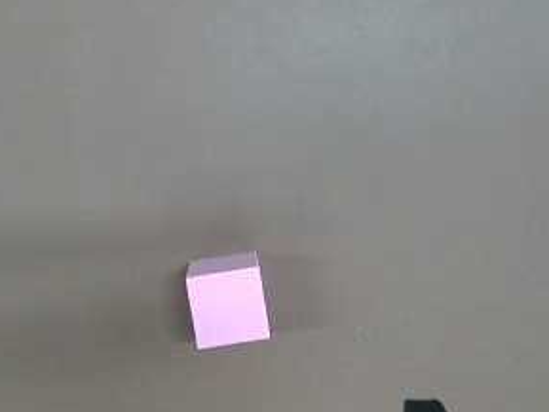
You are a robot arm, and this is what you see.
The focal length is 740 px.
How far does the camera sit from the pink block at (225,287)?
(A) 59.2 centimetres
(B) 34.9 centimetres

(A) 59.2 centimetres

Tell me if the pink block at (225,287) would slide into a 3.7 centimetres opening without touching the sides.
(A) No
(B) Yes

(A) No

